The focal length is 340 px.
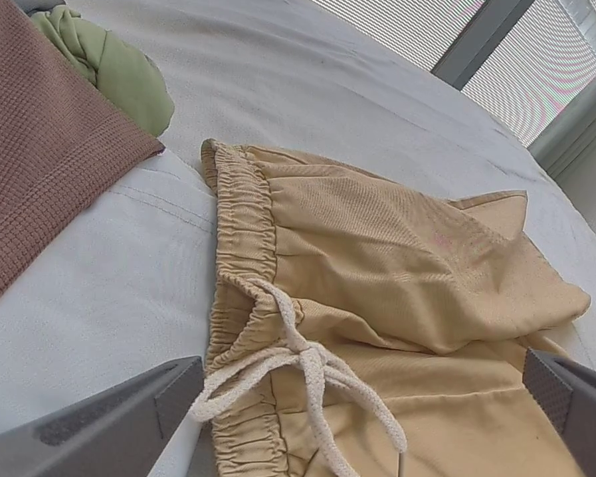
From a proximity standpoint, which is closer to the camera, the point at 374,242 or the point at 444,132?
the point at 374,242

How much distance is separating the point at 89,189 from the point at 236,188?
0.07 meters

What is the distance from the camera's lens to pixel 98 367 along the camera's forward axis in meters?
0.12

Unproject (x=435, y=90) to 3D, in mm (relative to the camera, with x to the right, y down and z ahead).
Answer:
(411, -448, 922)

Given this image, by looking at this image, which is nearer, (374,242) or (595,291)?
(374,242)

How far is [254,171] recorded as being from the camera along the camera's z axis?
8.26 inches

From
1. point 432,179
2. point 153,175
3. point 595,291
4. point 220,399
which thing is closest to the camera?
point 220,399

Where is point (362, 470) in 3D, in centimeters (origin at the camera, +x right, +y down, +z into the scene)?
(2.7, 11.5, 15.3)

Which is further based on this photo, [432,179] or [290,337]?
[432,179]

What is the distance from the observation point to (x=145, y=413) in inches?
2.93

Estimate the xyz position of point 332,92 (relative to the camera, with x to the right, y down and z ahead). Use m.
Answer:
(0.044, -0.201, 0.445)

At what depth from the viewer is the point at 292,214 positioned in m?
0.18

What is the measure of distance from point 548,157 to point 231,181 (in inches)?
77.49

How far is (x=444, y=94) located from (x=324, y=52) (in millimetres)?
605

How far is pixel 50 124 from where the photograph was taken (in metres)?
0.14

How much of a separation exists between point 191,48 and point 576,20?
1.73 meters

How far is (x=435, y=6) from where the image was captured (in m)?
1.08

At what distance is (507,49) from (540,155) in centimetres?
64.6

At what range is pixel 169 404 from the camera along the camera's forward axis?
8.4 centimetres

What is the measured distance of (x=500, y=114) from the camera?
56.36 inches

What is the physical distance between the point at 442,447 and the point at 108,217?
0.22 metres

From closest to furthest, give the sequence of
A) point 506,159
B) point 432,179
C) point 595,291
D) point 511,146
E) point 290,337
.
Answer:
point 290,337, point 432,179, point 595,291, point 506,159, point 511,146

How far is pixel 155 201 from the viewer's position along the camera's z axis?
167 mm
